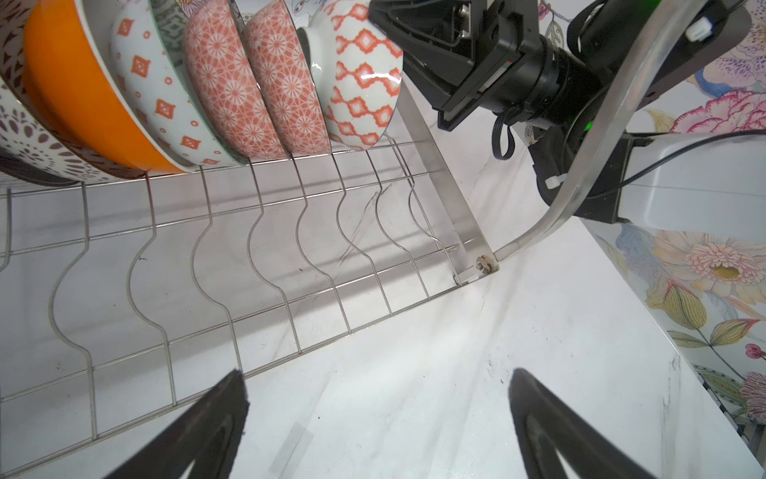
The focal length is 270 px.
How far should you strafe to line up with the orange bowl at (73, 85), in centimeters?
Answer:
16.3 centimeters to the left or so.
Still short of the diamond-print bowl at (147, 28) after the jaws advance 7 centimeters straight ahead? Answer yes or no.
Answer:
Yes
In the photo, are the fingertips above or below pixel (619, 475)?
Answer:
In the photo, the fingertips are above pixel (619, 475).
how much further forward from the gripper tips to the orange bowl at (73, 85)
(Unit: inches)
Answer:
Approximately 4.0 inches.
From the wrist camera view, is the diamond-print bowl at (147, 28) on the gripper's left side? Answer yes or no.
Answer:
Yes
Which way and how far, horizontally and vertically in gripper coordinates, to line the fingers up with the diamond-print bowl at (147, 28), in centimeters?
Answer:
Shift 13.0 centimeters to the left and 11.6 centimeters up.
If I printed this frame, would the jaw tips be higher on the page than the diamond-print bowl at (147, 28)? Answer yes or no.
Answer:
No.
